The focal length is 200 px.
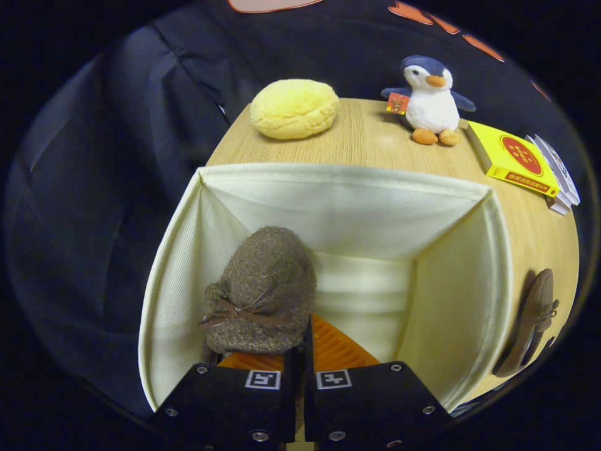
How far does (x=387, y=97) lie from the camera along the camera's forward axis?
0.965 feet

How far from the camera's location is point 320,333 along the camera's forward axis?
10.5 cm

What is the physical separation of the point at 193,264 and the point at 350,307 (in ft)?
0.580

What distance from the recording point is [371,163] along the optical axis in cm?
31.7

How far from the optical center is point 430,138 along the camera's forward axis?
0.303 metres

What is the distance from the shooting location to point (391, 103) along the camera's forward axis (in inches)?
11.69

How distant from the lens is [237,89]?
0.569 m

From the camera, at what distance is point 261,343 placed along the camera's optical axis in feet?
0.287

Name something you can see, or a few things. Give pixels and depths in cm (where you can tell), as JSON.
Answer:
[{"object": "tabletop", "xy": [369, 140], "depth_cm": 34.2}, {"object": "fuzzy brown shoe", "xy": [262, 290]}, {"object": "yellow book", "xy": [513, 158]}, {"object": "round yellow plush cushion", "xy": [295, 108], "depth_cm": 28.0}, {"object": "plush penguin", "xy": [429, 99], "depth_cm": 24.6}, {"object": "storage box", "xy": [476, 282]}]

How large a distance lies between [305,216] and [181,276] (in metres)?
0.108

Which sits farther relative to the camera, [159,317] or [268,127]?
[268,127]

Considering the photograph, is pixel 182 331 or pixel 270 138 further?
pixel 270 138

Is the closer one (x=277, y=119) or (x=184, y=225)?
(x=184, y=225)

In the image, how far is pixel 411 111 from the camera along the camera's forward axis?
0.286m

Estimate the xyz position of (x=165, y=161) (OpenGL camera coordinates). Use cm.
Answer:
(-45.4, 25.2, -55.6)

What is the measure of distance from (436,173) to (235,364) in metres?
0.389

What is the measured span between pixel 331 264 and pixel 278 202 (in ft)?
0.403

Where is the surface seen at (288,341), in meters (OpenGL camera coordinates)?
(-0.006, -0.069, -0.091)
